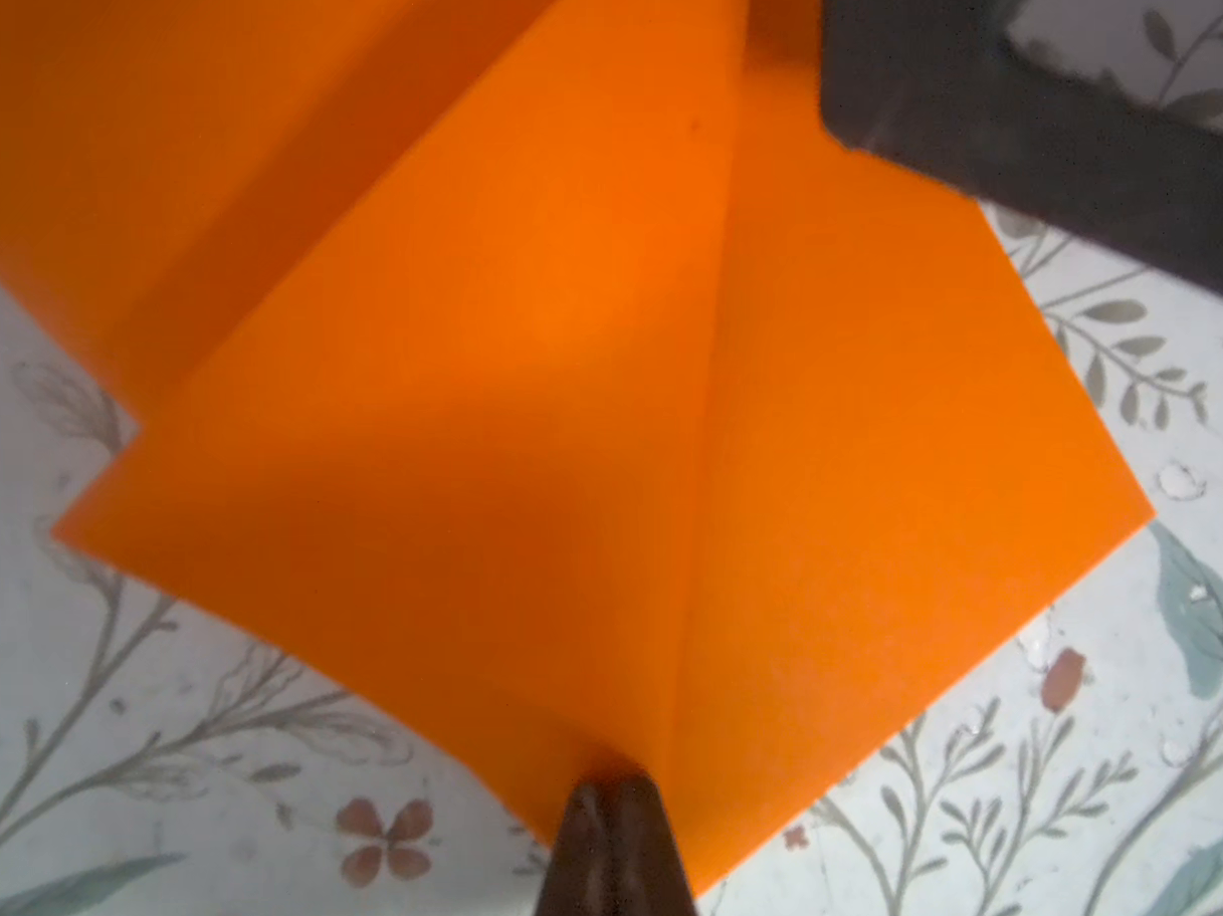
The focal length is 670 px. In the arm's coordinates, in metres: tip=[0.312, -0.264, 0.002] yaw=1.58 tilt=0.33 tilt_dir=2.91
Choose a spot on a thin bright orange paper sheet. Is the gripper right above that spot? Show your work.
Thin bright orange paper sheet: at (626, 438)
Going straight down, the gripper lands at: (611, 807)
Error right in the picture ≈ 0.001 m
Error up in the picture ≈ 0.051 m
Picture right, in the arm's axes = (cos(yaw), sin(yaw)) = (cos(1.58), sin(1.58)) = (-0.009, 1.000)
Picture up, in the arm's axes = (-sin(yaw), cos(yaw)) = (-1.000, -0.009)
Move = error right × picture right + error up × picture up = 0.001 × (-0.009, 1.000) + 0.051 × (-1.000, -0.009) = (-0.051, 0.001) m
Target = tip + move = (0.312, -0.264) + (-0.051, 0.001) = (0.261, -0.263) m
Distance to move = √((-0.051)² + 0.001²) = 0.051 m
Lined up (within 0.02 m)? 0.051 ≥ 0.02, so no
